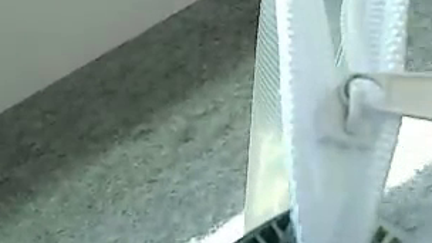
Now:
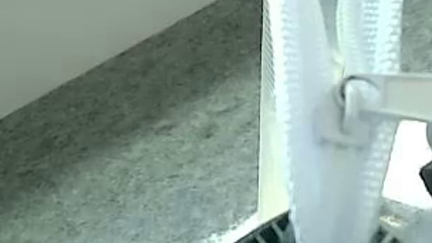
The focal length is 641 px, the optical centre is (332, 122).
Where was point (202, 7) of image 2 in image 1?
[178, 10]
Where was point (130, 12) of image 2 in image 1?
[104, 16]
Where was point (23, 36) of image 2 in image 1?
out of view
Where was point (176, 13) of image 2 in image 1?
[152, 17]
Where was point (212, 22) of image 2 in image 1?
[188, 25]
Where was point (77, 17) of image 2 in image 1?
[51, 23]
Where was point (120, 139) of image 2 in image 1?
[97, 146]
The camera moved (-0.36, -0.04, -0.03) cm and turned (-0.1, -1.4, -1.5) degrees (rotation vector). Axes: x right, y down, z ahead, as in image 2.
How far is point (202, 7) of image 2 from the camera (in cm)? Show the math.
In image 1: (178, 10)
Lens distortion: small
Corrected for the turn = (178, 10) rotated by (0.1, 1.4, 1.5) degrees = (197, 6)
Shift in x = 197 - 202 = -5 px, too small to triangulate
Estimated depth: about 50.4 cm
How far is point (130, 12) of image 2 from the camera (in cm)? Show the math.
In image 1: (104, 16)
Lens distortion: small
Corrected for the turn = (104, 16) rotated by (0.1, 1.4, 1.5) degrees = (124, 10)
Shift in x = 124 - 130 = -6 px, too small to triangulate
Estimated depth: about 47.6 cm
